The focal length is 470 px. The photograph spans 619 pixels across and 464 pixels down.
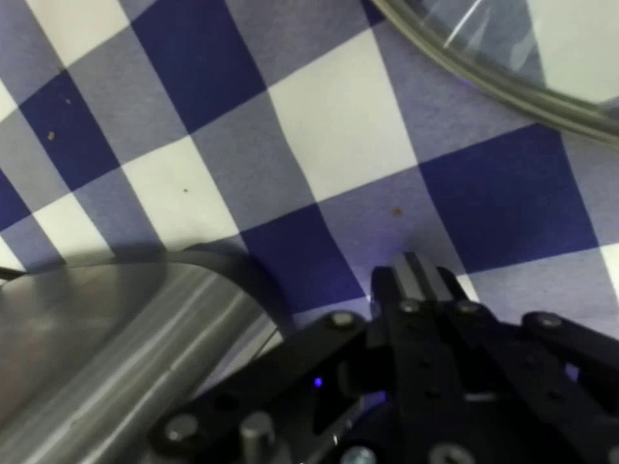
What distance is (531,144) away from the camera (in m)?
0.137

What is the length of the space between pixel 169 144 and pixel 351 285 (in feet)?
0.307

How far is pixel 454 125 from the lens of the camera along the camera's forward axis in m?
0.144

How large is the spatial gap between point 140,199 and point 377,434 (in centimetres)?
16.6

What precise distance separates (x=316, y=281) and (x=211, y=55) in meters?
0.096

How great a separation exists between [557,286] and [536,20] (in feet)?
0.276

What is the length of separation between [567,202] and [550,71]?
40mm

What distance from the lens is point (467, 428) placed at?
0.076m

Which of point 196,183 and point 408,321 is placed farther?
point 196,183

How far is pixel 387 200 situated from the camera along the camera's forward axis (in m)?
0.166

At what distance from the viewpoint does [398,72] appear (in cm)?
14.3

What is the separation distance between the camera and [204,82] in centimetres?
17.4

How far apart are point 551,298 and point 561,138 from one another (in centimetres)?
5.6

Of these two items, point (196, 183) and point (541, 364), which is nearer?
point (541, 364)

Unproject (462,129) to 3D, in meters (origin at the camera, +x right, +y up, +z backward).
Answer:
(0.047, 0.031, -0.143)

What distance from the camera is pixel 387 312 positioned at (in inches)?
5.05

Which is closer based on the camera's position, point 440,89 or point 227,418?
point 227,418

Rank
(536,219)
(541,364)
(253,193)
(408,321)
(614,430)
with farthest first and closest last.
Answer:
(253,193) > (536,219) > (408,321) > (541,364) > (614,430)

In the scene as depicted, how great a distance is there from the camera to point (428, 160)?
0.500 ft

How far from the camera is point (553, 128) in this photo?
129mm

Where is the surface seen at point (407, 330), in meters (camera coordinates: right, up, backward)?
(0.025, -0.025, -0.117)

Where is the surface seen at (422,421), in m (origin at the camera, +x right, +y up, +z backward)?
(0.019, -0.032, -0.080)

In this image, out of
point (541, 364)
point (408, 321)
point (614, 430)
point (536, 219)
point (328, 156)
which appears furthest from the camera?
point (328, 156)
